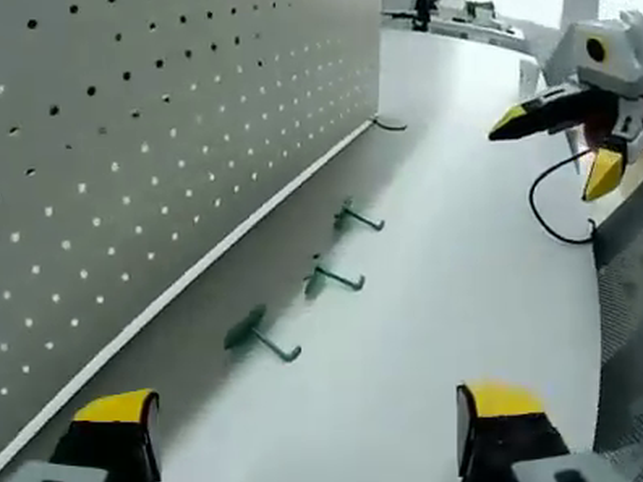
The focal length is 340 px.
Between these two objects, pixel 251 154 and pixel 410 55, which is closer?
pixel 251 154

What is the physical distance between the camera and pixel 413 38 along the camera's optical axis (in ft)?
4.660

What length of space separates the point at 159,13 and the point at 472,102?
658 millimetres

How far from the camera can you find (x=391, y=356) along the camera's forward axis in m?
0.228

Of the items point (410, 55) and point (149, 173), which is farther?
point (410, 55)

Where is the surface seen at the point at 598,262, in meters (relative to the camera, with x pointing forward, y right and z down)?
(0.284, 0.304, 0.026)

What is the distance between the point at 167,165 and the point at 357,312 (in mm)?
178

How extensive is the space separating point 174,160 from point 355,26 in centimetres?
31.4

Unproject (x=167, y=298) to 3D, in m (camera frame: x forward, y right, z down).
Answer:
(0.263, -0.128, 0.049)

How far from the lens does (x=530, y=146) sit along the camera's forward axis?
490 mm

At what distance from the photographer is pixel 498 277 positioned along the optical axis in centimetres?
27.9

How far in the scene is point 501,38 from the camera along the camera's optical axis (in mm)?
2565

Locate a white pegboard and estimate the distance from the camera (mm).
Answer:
(91,97), 150 mm

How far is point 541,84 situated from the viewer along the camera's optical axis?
86.5 centimetres

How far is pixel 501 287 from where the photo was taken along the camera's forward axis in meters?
0.272

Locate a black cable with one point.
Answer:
(532, 201)

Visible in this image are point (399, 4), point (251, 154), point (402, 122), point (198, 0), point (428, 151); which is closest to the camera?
point (198, 0)

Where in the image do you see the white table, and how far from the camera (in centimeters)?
[431, 324], 24.8 centimeters

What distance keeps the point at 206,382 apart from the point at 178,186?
0.144 meters

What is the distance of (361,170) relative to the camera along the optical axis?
16.53 inches
